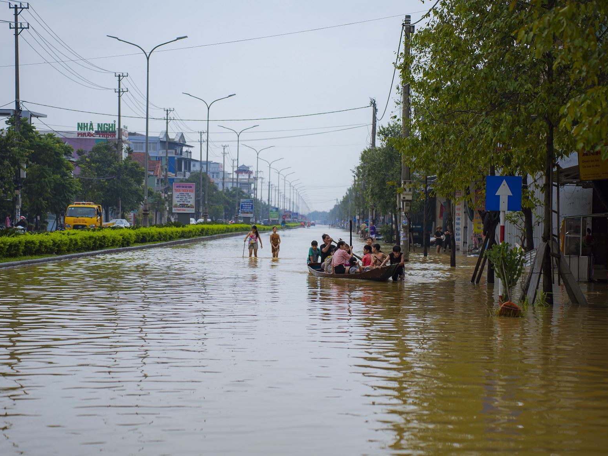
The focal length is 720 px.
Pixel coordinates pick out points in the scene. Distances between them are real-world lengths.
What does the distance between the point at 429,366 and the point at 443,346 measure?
1476mm

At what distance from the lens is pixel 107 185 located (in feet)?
231

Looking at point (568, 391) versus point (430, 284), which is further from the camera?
point (430, 284)

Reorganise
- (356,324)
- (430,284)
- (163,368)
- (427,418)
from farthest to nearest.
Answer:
(430,284) → (356,324) → (163,368) → (427,418)

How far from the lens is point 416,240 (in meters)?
49.8

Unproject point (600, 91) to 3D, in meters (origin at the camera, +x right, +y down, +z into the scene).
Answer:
(3.35, -1.55, 8.07)

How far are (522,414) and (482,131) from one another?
944cm

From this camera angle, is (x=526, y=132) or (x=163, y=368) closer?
(x=163, y=368)

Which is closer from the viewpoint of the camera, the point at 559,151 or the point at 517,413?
the point at 517,413

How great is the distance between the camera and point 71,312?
1232cm

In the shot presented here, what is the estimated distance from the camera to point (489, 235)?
20.4 m

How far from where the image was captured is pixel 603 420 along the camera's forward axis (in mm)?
5955

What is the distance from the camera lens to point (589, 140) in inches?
313

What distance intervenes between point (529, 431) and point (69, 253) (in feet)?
86.5

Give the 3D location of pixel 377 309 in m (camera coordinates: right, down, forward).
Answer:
(1.41, 1.57, 13.70)

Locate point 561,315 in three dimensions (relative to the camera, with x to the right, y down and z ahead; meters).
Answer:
(4.69, 1.60, 13.03)

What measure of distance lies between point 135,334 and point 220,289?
7249 millimetres

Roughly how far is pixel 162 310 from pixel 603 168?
1253 cm

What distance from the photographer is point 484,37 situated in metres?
14.8

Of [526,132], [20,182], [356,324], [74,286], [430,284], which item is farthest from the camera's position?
[20,182]

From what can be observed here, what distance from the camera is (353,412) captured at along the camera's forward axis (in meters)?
6.12

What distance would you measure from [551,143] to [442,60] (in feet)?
9.97

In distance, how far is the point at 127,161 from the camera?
70197 millimetres
